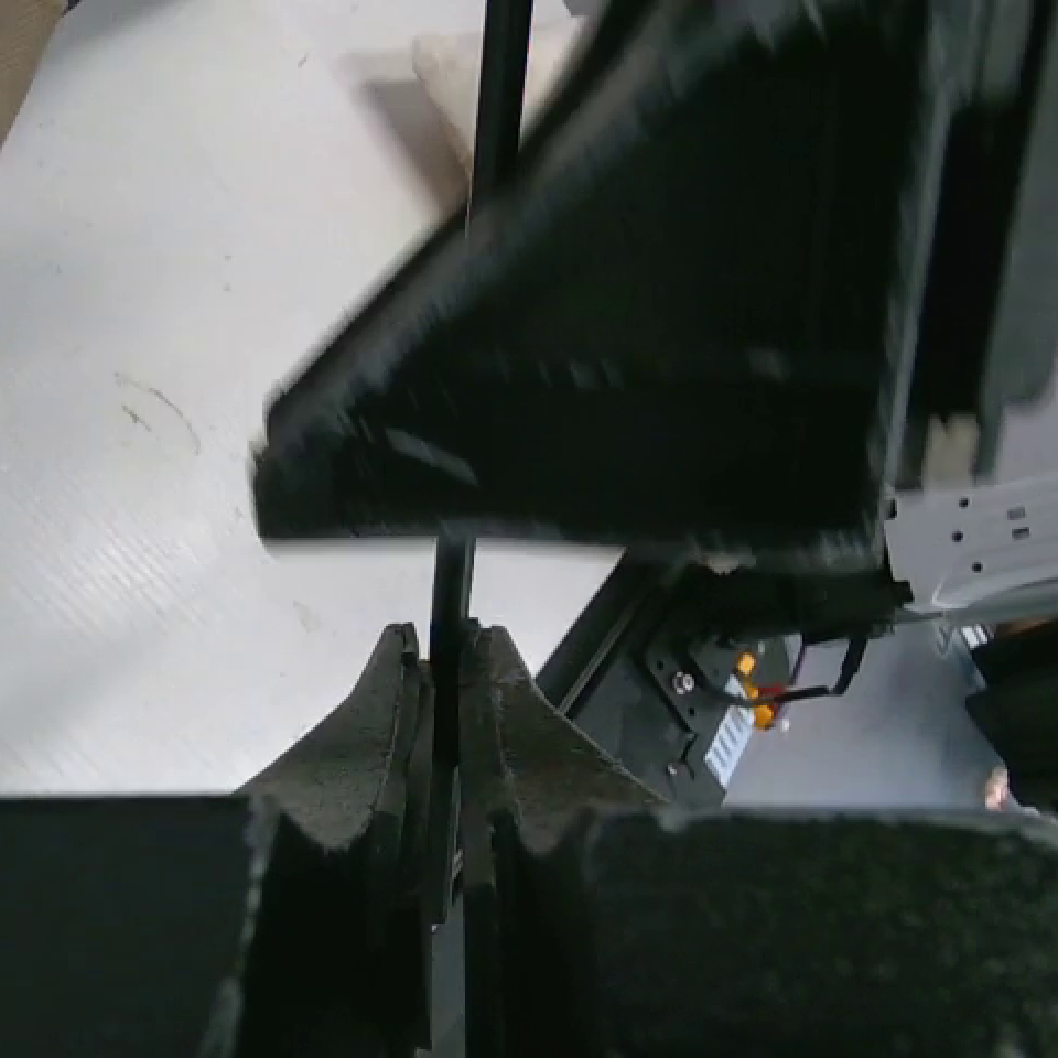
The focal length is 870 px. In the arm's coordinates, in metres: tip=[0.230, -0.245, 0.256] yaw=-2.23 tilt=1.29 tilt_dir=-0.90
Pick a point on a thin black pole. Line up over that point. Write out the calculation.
Thin black pole: at (492, 133)
Spot straight below the gripper: (52, 739)
Offset right in the picture ≈ -0.036 m, ignoring height (the point only appears right of the landing spot because of the viewpoint)
Offset up in the picture ≈ 0.051 m
Picture right, in the arm's axes = (cos(yaw), sin(yaw)) = (cos(-2.23), sin(-2.23)) = (-0.612, -0.790)
Picture up, in the arm's axes = (-sin(yaw), cos(yaw)) = (0.790, -0.612)
Move = offset right × picture right + offset up × picture up = -0.036 × (-0.612, -0.790) + 0.051 × (0.790, -0.612) = (0.062, -0.003) m
Target = tip + move = (0.230, -0.245) + (0.062, -0.003) = (0.292, -0.248) m
Distance to move = √(0.062² + (-0.003)²) = 0.062 m
Lined up before moving (within 0.02 m)? 0.062 ≥ 0.02, so no
